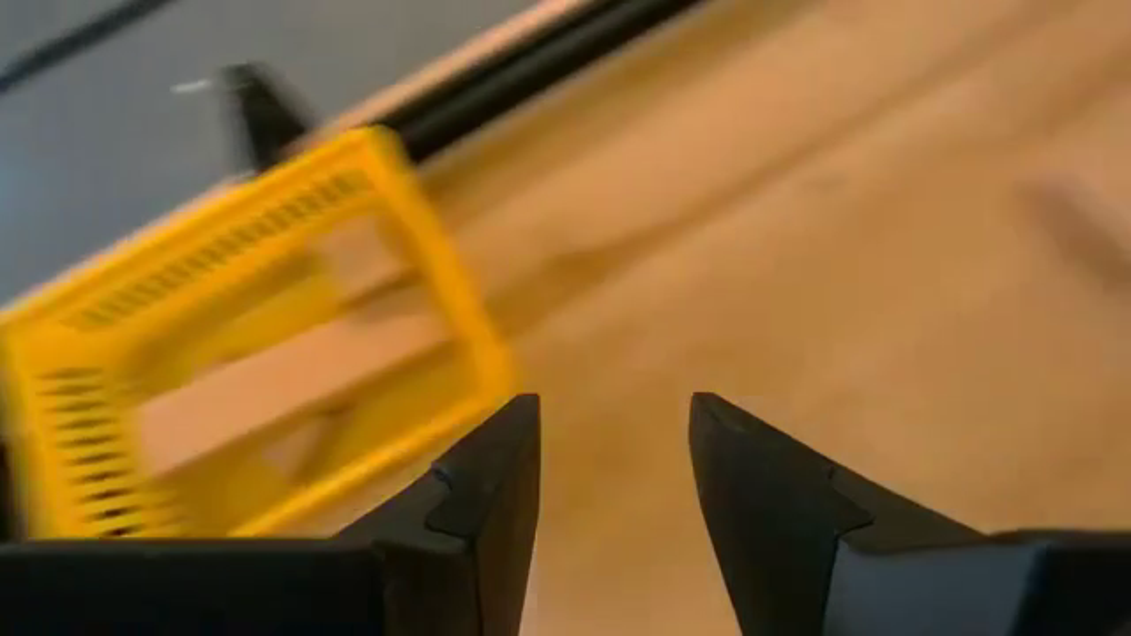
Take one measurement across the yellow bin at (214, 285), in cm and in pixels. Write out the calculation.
Actual size ≈ 11.4 cm
Edges: (158, 224), (305, 518)
Apparent size = √((305 - 158)² + (518 - 224)²) = 329 px
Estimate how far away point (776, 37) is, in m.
0.263
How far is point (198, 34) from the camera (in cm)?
118.1
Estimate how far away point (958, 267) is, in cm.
23.3
